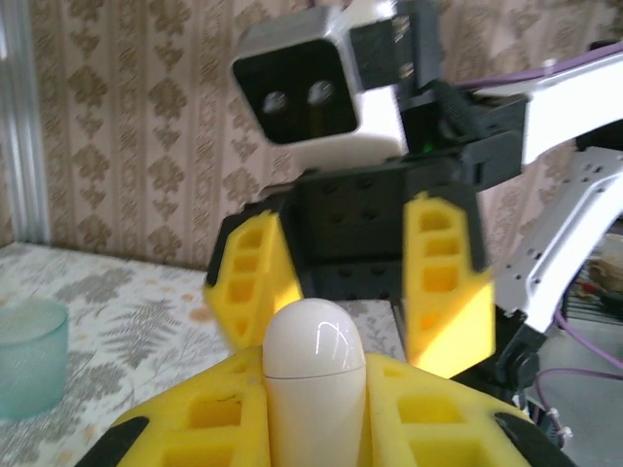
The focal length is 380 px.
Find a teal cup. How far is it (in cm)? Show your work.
Pixel: (33, 325)
Endpoints: (34, 299), (34, 415)
Span in pixels = 415 − 299 = 116 px
Physical span ≈ 11.3 cm
Distance = focal length × physical span ÷ span in pixels = 380 × 11.3 ÷ 116 = 37.0 cm
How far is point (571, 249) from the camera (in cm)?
37.7
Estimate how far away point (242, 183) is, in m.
0.699
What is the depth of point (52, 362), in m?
0.357
